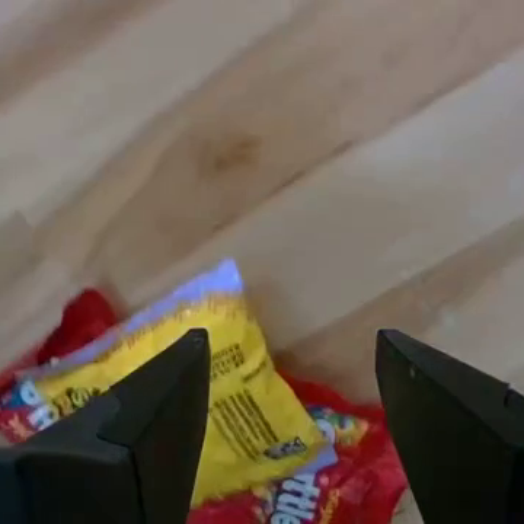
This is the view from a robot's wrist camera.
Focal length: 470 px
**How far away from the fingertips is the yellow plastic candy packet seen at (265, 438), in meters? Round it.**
Approximately 0.05 meters.

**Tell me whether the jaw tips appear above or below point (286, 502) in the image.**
Above.

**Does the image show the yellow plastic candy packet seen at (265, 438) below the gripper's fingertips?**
Yes.

